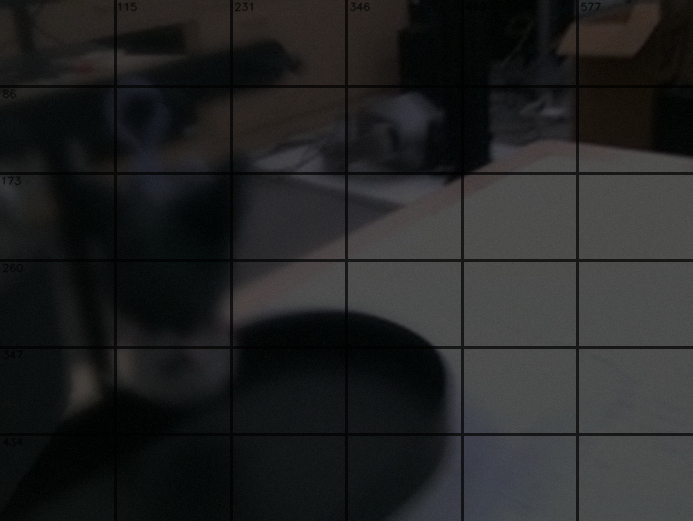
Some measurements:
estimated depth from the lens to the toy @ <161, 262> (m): 0.312
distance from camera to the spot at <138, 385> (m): 0.341
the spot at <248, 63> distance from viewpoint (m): 0.346
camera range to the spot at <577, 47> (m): 2.238
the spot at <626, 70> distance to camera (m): 2.249
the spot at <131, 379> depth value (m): 0.345
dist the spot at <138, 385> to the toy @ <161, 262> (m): 0.069
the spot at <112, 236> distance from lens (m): 0.321
